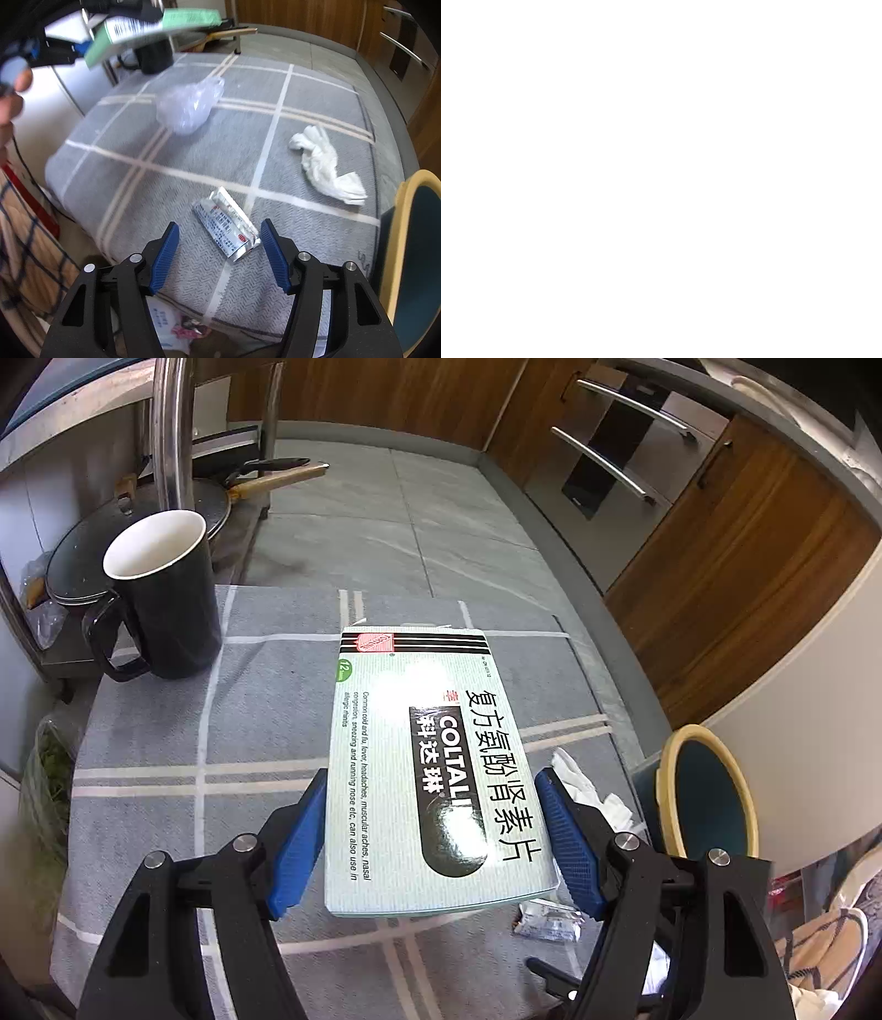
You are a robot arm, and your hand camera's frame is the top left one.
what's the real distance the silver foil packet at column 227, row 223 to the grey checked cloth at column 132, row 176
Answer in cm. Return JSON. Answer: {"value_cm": 11.7}
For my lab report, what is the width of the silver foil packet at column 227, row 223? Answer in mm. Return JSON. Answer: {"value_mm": 33}
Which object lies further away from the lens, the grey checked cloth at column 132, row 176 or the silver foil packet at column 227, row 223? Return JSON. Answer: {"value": "grey checked cloth"}
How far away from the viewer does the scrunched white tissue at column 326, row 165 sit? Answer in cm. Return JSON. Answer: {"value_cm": 12.9}
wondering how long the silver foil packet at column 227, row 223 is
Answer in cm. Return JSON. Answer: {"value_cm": 5.1}
